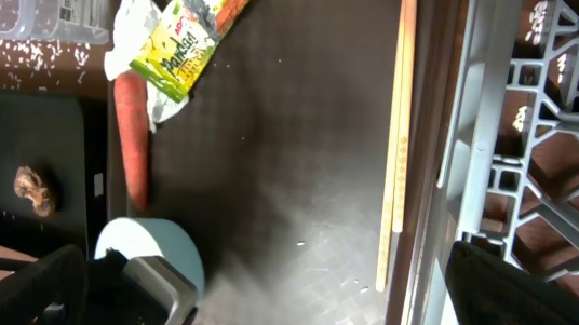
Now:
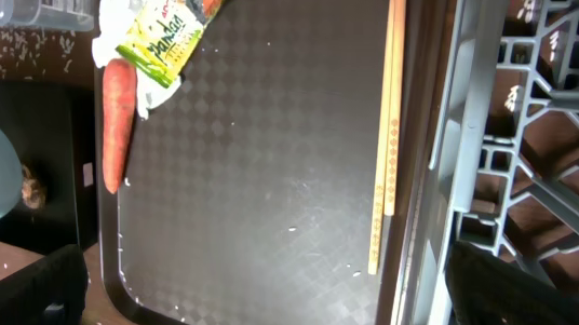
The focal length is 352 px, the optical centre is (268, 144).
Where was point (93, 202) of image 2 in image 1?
[103, 212]
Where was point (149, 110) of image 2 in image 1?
[157, 124]
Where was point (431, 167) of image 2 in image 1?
[439, 186]
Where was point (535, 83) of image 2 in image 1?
[543, 105]
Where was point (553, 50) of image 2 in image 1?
[561, 72]
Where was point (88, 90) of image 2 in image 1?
[100, 101]
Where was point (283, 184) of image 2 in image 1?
[292, 198]
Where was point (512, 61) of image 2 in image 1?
[520, 82]
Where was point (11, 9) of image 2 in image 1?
[31, 24]
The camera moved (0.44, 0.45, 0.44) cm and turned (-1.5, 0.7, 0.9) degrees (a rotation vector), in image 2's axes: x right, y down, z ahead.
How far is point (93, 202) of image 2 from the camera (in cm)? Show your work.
Match in image 1: (103, 212)
Lens distortion: small
Without the rotation = (103, 212) rotated by (1.5, -0.7, -0.9) degrees = (100, 205)
Disparity in x = 100 - 93 = 7 px, too small to triangulate
Estimated depth ≈ 35.7 cm
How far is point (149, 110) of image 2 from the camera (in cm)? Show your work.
Match in image 1: (157, 124)
Lens distortion: small
Without the rotation = (157, 124) rotated by (1.5, -0.7, -0.9) degrees = (152, 116)
Disparity in y = 116 - 110 = 6 px, too small to triangulate
Estimated depth ≈ 33.5 cm
